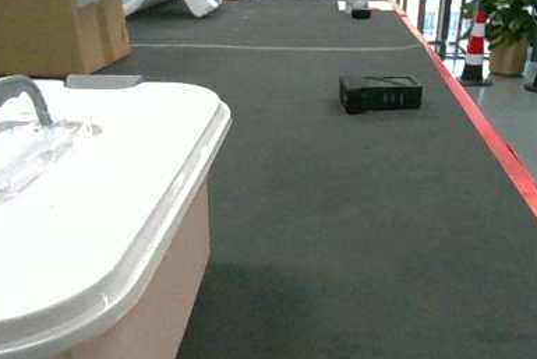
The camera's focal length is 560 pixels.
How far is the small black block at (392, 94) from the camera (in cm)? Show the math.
Actual size: about 14.9 cm
Opposite edges: (339, 94), (421, 94)
Apparent size = 421 - 339 = 82 px
Distance = focal length * actual size / apparent size = 560 * 14.9 / 82 = 101.8 cm
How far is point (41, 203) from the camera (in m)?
0.299
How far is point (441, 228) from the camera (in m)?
0.621
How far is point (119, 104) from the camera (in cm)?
44.0
